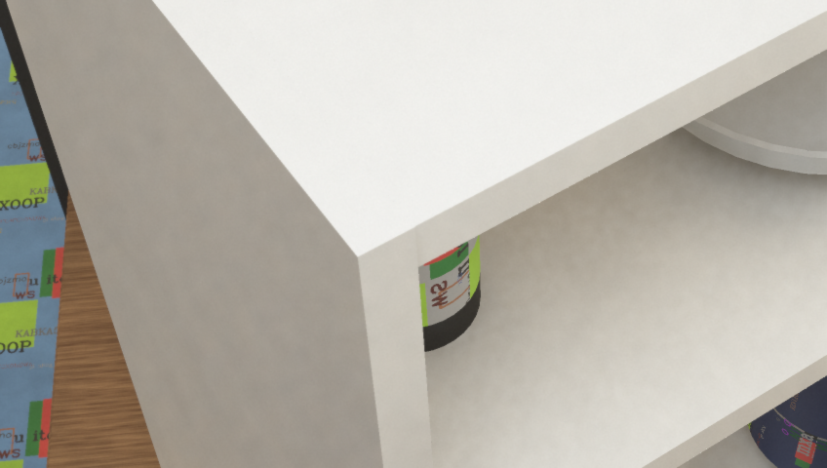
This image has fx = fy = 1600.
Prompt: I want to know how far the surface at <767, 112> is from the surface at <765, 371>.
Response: 12 centimetres

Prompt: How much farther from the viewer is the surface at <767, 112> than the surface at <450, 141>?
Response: 23 centimetres

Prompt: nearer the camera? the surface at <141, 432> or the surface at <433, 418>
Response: the surface at <433, 418>

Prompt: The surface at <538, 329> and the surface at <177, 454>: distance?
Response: 29 centimetres

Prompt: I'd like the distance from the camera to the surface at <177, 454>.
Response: 78 centimetres

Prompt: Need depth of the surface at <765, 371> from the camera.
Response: 54 centimetres

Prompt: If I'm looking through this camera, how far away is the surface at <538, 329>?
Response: 55 centimetres

